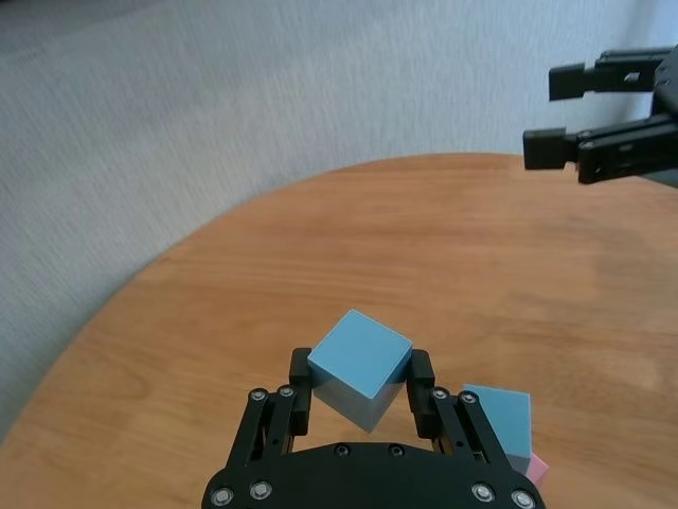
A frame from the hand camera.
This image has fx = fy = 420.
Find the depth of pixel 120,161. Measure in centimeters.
38.5 cm
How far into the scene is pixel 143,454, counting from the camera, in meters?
0.273 m
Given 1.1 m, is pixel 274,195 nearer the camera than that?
yes
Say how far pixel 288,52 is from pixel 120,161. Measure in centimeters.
21.7 cm
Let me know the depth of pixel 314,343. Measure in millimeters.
314 mm
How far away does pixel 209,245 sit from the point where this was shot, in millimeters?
436 mm
